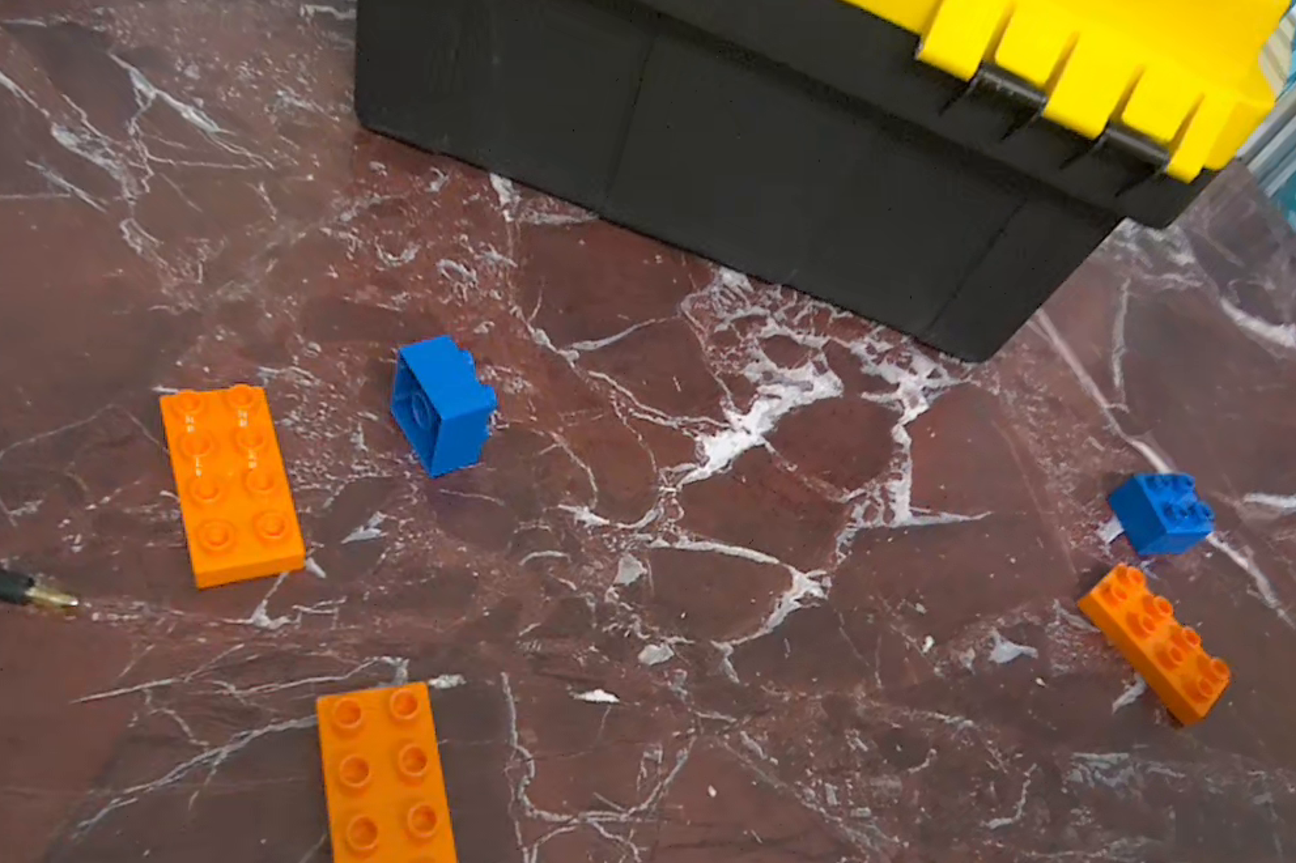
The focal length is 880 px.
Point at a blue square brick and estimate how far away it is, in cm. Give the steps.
Pixel: (442, 396)
Edge pixels: (410, 346), (477, 460)
Apparent size = √((477 − 410)² + (460 − 346)²) = 132 px
Physical size ≈ 4.4 cm
Depth = focal length × physical size / apparent size = 880 × 4.4 / 132 = 29.3 cm
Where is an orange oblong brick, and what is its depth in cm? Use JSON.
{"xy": [1158, 642], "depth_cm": 38.1}
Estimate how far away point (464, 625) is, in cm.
29.1
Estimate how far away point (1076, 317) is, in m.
0.515
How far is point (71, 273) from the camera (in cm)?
30.9
